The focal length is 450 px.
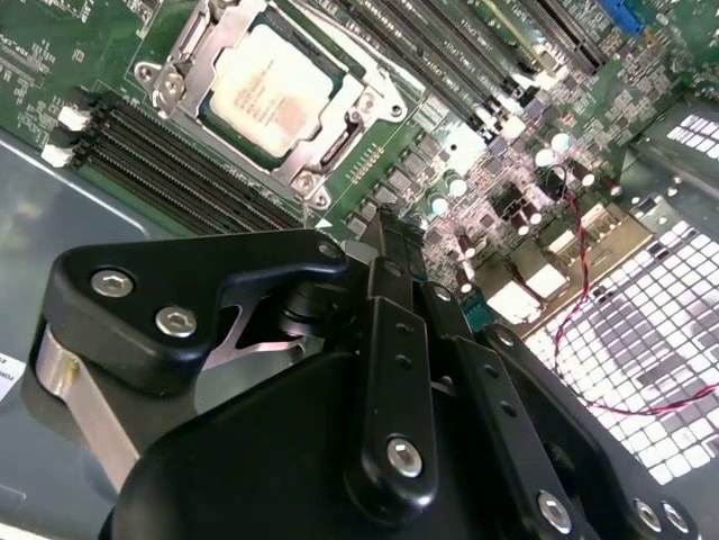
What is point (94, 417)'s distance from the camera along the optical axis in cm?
6.8

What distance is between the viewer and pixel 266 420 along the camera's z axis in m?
0.066

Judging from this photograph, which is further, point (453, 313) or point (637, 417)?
point (637, 417)

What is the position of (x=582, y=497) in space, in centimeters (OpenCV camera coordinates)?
(4.3, 4.4, 8.4)

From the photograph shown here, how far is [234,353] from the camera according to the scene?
0.326ft

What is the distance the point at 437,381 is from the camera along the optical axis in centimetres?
9.8

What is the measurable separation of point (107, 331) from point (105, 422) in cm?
1.4

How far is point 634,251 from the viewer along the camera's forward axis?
196 millimetres

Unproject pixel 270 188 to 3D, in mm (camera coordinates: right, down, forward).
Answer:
(-42, -38, 217)

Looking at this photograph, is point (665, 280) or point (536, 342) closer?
point (665, 280)

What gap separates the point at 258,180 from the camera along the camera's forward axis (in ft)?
0.708

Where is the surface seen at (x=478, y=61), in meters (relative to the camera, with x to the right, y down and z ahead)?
(0.050, -0.086, 0.185)

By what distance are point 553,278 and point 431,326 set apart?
0.427 feet

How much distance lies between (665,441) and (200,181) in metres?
0.213

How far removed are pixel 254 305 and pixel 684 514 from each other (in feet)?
0.303

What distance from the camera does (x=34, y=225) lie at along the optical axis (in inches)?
7.07

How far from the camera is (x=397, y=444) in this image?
0.210 feet

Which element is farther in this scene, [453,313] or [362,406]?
[453,313]

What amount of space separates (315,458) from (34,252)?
0.537ft

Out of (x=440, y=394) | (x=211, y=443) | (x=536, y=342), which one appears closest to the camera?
(x=211, y=443)

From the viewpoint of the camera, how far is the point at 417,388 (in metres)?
0.077

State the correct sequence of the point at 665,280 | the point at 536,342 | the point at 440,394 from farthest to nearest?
the point at 536,342 > the point at 665,280 > the point at 440,394

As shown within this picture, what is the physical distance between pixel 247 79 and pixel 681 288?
0.629 ft
